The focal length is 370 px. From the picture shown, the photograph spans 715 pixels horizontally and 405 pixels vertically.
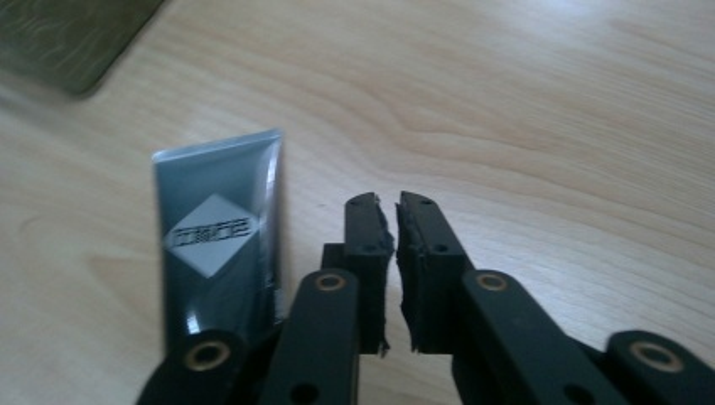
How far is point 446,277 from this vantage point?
76 mm

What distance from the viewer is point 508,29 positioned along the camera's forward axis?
0.657ft

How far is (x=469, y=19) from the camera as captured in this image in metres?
0.20

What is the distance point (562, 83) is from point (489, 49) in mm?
41

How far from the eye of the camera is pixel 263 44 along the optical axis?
206 millimetres

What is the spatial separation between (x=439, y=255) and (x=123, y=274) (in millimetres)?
152

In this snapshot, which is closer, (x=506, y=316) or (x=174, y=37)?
(x=506, y=316)

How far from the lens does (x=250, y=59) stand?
7.97 inches

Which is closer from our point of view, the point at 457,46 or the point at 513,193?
the point at 513,193

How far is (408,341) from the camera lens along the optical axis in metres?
0.15

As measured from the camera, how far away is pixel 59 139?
191 millimetres

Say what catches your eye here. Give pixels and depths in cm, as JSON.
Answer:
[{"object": "tube", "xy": [220, 245], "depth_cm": 14.4}]

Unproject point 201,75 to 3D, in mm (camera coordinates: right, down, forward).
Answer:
(-85, -70, 201)

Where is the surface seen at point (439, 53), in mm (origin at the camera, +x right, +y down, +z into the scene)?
(44, -80, 197)

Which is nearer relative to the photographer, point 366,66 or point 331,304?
point 331,304

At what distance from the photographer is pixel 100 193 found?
0.18 meters

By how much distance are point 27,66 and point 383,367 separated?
0.743 ft
